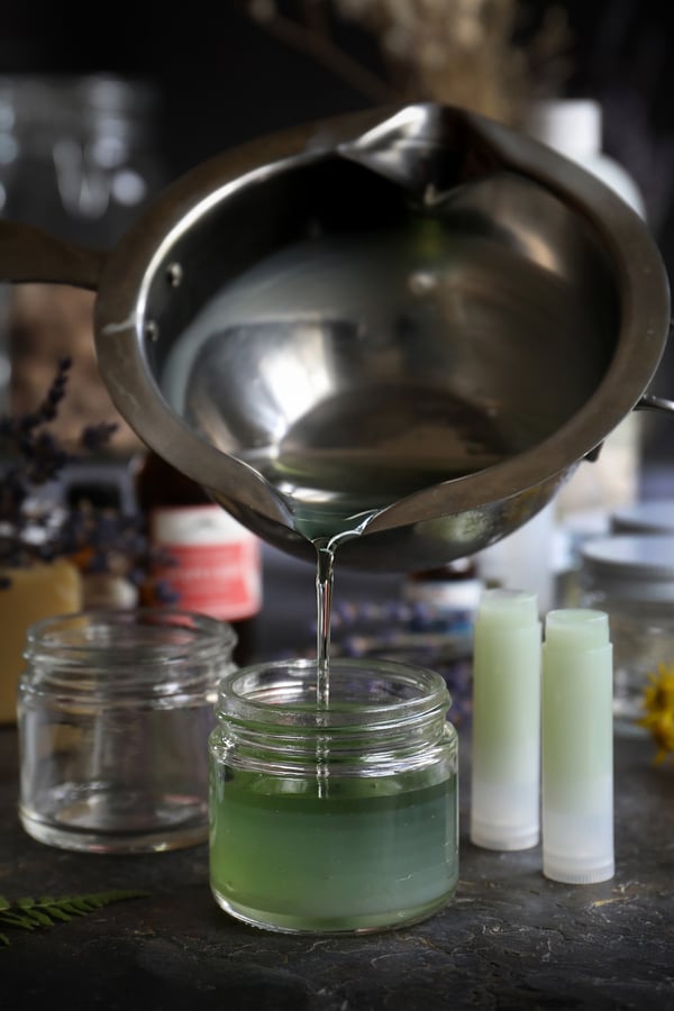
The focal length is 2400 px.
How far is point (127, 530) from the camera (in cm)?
71.8
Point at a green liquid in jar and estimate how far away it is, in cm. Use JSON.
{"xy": [334, 848], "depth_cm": 51.7}
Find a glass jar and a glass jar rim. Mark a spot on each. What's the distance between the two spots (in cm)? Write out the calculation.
Glass jar: pixel (334, 797), depth ≈ 51.8 cm
Glass jar rim: pixel (346, 693), depth ≈ 56.6 cm
Offset in the image plane ≈ 1.9 cm
Depth offset = 56.6 - 51.8 = 4.8 cm
Straight-line distance = sqrt(offset in the image plane^2 + depth offset^2) = sqrt(1.9^2 + 4.8^2) = 5.2 cm
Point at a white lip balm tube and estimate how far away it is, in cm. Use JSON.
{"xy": [576, 747], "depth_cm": 54.6}
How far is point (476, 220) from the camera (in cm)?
59.5
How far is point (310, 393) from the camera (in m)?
0.60
